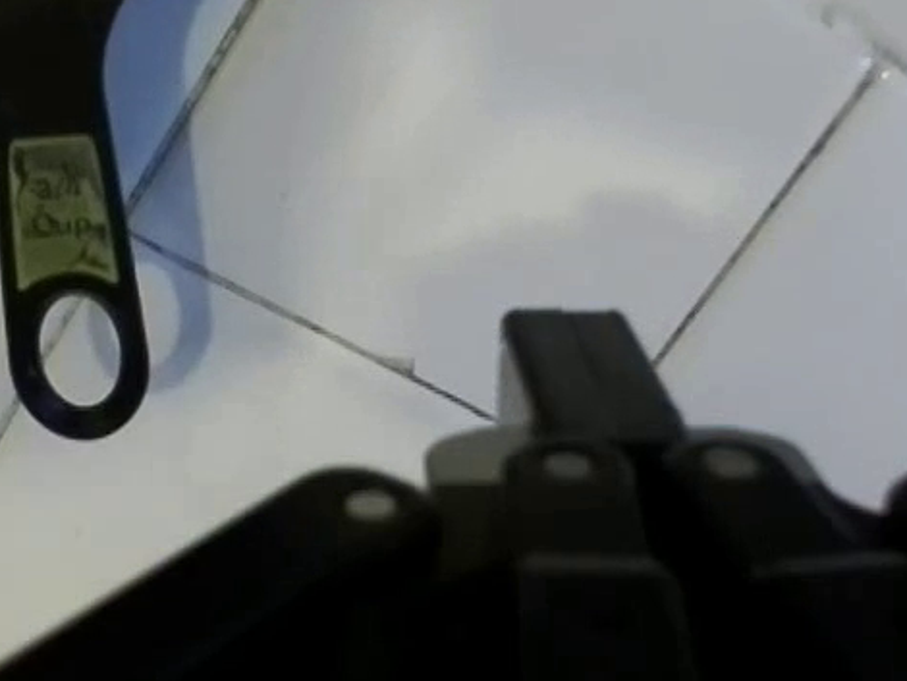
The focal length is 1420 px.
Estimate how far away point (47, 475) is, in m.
0.290
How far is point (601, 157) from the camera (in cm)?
27.6
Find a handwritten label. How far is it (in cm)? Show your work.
Position in the image: (53, 163)
Edge pixels: (12, 216), (108, 208)
Apparent span = sqrt((108 - 12)^2 + (216 - 208)^2) = 96 px
Actual span ≈ 1.5 cm
Distance = focal length * actual span / apparent span = 1420 * 1.5 / 96 = 22.2 cm
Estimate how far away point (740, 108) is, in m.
0.274
